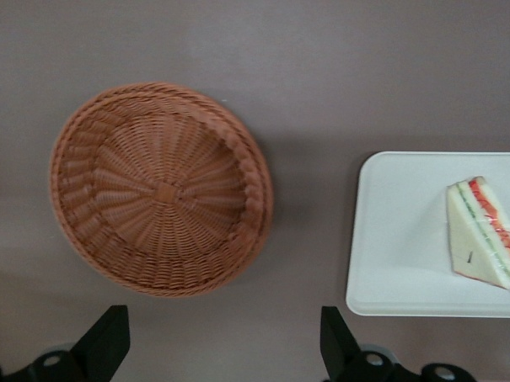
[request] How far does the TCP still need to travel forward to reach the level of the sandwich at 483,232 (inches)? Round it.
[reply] 10 inches more.
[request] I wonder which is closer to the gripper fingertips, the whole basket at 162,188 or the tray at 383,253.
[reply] closer: the whole basket
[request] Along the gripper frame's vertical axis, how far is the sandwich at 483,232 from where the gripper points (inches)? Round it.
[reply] Move the gripper 1 inch down.
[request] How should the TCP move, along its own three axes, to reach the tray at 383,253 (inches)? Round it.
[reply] Shift 8 inches right, 3 inches down and 13 inches forward.
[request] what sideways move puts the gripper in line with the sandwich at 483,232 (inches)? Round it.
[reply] It comes to 12 inches right.
